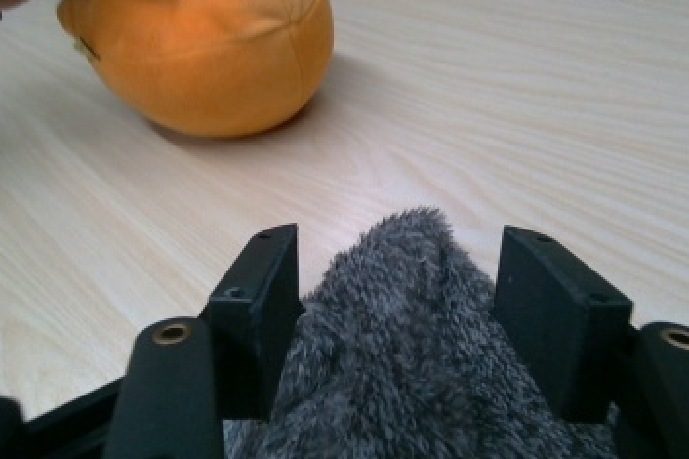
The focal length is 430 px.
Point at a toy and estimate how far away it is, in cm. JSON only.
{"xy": [211, 57], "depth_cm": 20.2}
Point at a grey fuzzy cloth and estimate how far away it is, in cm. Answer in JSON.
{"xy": [406, 385], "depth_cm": 12.6}
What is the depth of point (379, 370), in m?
0.128
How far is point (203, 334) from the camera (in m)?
0.066
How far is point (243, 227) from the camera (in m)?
0.214
